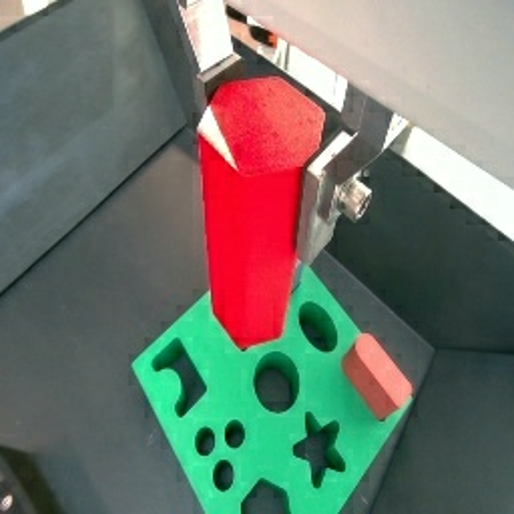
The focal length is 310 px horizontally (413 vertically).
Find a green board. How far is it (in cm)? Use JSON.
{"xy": [231, 432], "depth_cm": 37.2}
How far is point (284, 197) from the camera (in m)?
0.125
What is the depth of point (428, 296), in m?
0.408
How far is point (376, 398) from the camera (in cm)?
32.9
